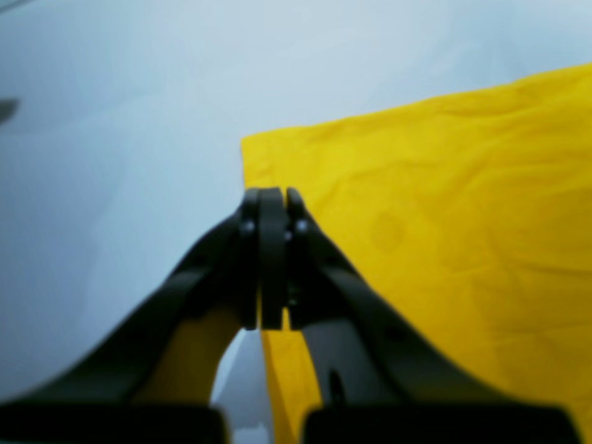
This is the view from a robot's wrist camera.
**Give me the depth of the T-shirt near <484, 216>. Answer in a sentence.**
It's about 8.1 inches away.

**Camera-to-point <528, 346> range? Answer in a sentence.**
Its depth is about 6.9 inches.

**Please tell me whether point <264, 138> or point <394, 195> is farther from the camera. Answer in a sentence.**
I'd go with point <264, 138>.

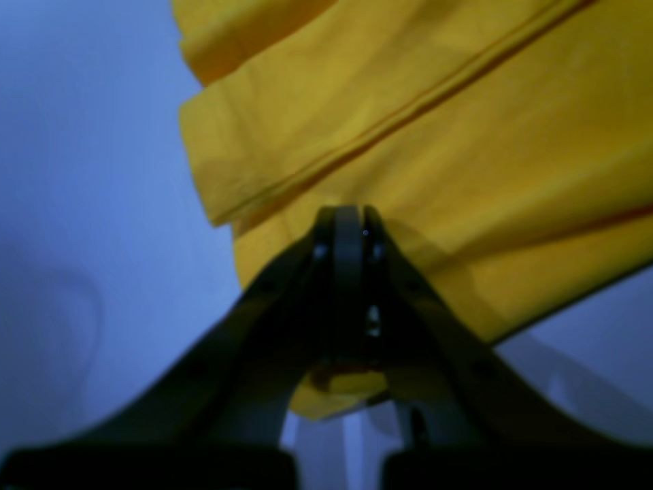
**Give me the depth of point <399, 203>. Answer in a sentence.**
It's about 5.0 inches away.

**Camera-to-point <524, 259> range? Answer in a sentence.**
Its depth is about 4.4 inches.

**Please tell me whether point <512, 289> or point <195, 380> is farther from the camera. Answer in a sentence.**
I'd go with point <512, 289>.

